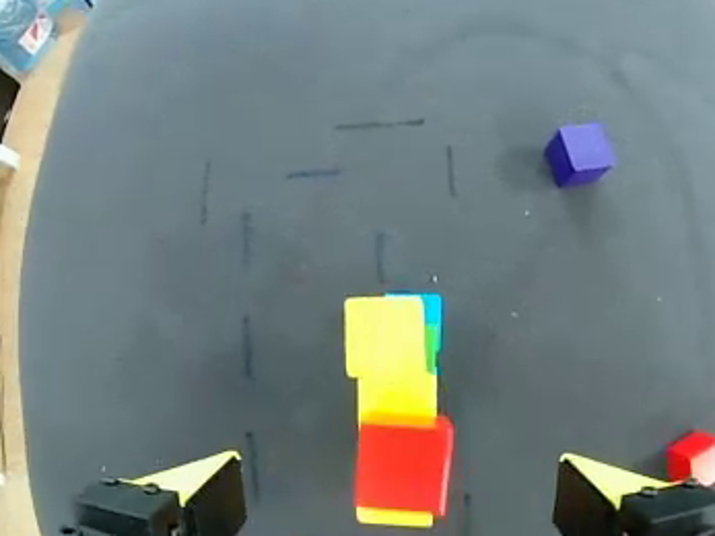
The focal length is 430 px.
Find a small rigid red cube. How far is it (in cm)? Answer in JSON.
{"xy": [695, 456], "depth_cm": 21.5}
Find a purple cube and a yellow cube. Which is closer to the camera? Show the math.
Purple cube: pixel (580, 157), depth: about 23.4 cm
Yellow cube: pixel (384, 324), depth: about 16.6 cm
Depths: 16.6 < 23.4
Answer: yellow cube
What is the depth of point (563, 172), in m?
0.25
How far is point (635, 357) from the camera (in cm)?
25.2
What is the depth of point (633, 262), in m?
0.26
